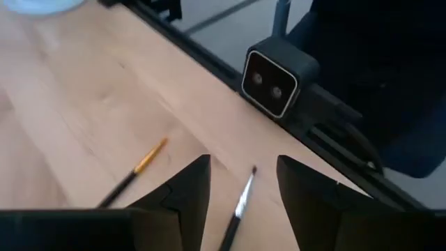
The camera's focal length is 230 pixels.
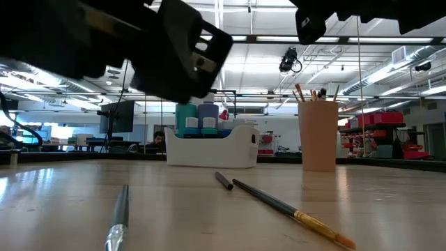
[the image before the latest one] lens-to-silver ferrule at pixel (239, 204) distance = 152 millimeters.
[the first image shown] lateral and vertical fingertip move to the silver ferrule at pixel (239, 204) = Left by 0 millimeters, then down by 46 millimeters.
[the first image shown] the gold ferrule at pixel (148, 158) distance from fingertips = 88 millimeters.
